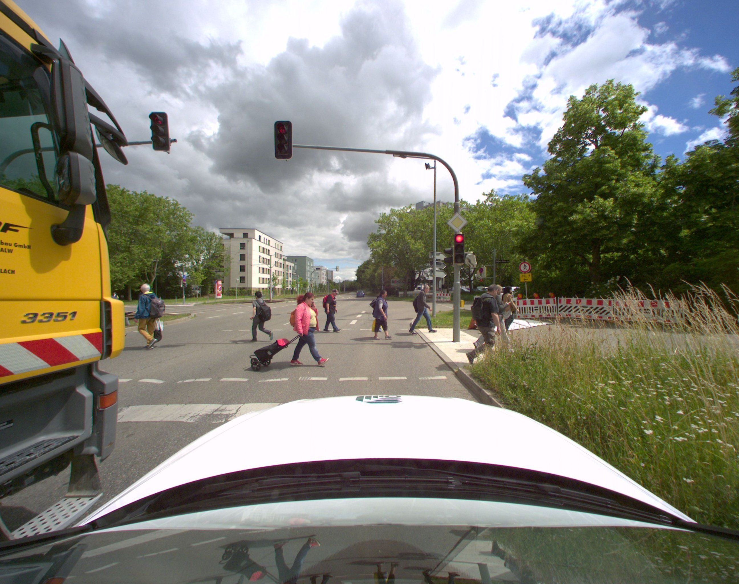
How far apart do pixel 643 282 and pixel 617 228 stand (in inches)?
149

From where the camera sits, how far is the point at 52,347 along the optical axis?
147cm

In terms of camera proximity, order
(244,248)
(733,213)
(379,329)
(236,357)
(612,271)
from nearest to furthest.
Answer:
(236,357) → (379,329) → (733,213) → (612,271) → (244,248)

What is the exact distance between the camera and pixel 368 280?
234 ft

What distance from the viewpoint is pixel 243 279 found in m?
71.8

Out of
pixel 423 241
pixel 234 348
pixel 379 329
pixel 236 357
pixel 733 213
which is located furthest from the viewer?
pixel 423 241

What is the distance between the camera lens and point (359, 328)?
11.3 metres

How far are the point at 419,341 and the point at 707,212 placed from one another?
13.8 meters

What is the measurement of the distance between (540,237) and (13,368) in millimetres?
19210

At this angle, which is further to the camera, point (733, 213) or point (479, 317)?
point (733, 213)

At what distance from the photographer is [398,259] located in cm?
5128

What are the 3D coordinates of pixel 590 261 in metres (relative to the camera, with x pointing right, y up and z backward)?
(12.06, 1.58, -15.48)

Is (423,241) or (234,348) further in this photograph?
(423,241)

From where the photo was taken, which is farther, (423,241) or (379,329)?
(423,241)

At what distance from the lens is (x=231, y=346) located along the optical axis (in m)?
7.93

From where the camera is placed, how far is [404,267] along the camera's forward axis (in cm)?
4664

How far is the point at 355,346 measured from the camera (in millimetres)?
7609

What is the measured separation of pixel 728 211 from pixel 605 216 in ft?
11.7

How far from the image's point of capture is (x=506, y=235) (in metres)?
33.4

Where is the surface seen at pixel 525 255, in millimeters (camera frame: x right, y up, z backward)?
(8774, 2022, -16090)

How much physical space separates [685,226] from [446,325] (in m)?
14.6

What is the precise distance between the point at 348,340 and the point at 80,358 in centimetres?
724

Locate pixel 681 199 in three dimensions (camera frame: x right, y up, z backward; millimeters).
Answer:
(12496, 3645, -11270)
